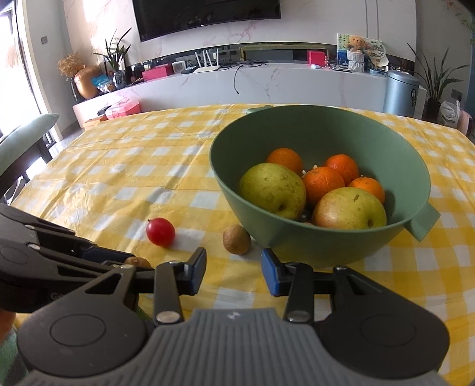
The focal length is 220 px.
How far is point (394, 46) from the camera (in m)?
1.128
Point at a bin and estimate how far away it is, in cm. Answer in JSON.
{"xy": [399, 92], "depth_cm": 103.5}
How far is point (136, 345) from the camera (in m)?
0.042
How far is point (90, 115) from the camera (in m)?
1.926
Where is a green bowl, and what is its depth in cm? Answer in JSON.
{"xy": [297, 240], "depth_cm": 12.0}
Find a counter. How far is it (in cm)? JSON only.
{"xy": [237, 83], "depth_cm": 150.5}
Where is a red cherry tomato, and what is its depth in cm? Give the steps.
Location: (160, 232)
Endpoints: (156, 245), (165, 218)
Size in the image = √((165 - 156)² + (245 - 218)²) = 28 px
Physical size ≈ 2.8 cm
Depth = focal length · physical size / size in the image = 220 · 2.8 / 28 = 22.0 cm
